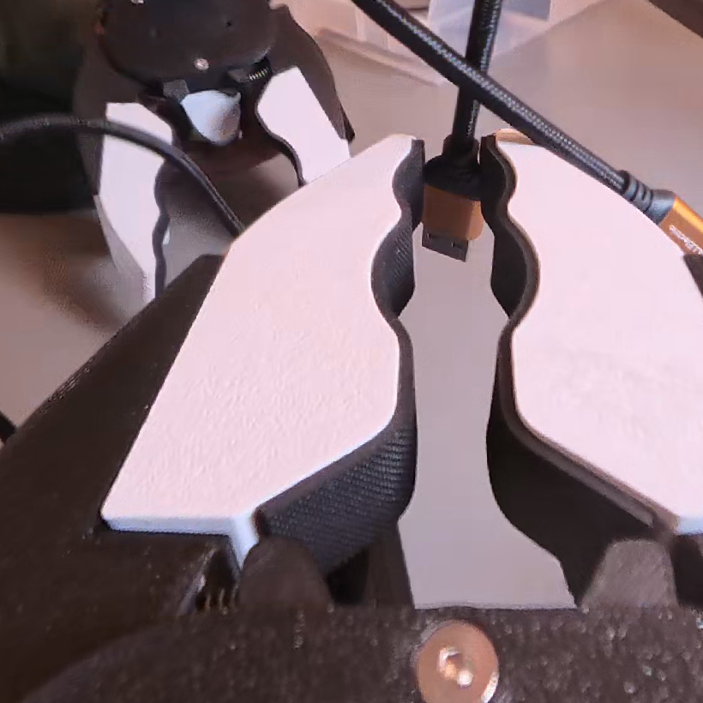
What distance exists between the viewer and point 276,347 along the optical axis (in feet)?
0.28

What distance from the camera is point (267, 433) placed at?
0.253ft

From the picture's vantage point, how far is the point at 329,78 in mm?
302

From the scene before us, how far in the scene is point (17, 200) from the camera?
1.284 feet

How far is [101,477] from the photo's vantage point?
7.6cm

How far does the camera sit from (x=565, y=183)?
0.10m

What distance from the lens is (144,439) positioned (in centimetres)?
7.8

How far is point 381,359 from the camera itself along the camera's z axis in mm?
82
